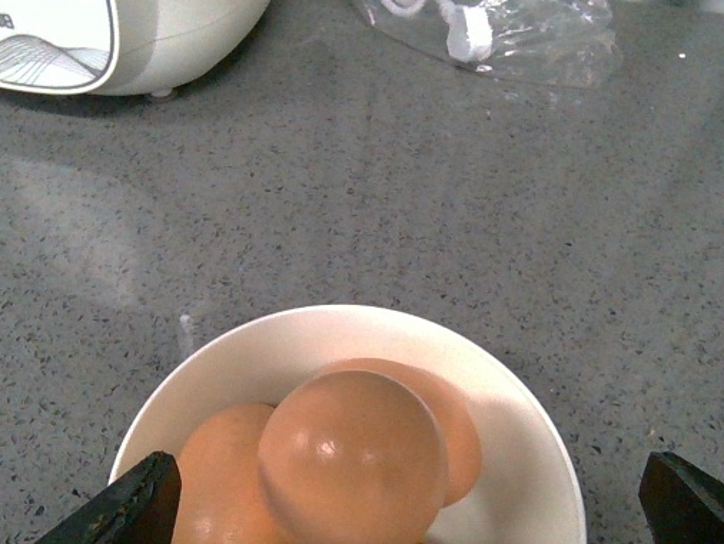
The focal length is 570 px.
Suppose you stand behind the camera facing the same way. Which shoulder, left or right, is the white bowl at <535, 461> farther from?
left
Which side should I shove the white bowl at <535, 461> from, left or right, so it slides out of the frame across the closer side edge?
left
